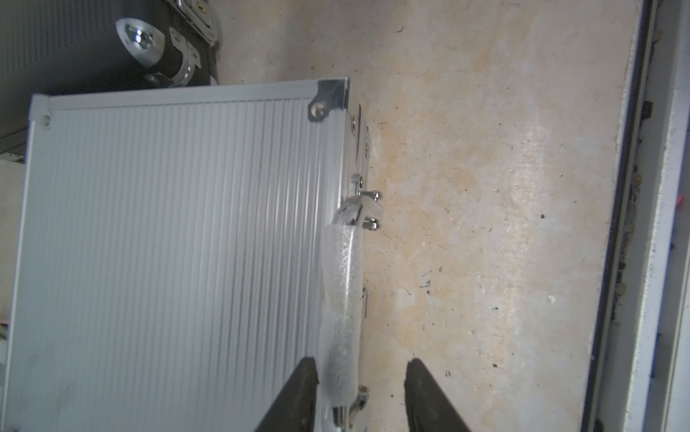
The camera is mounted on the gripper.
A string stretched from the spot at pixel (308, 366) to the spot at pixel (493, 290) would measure twelve centimetres.
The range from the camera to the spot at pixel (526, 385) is fourteen centimetres.
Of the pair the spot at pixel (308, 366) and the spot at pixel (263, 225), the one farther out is the spot at pixel (263, 225).
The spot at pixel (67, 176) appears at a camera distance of thirteen centimetres.
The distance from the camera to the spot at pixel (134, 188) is thirteen centimetres.
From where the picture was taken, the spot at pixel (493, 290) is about fifteen centimetres away.
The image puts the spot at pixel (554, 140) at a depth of fifteen centimetres.
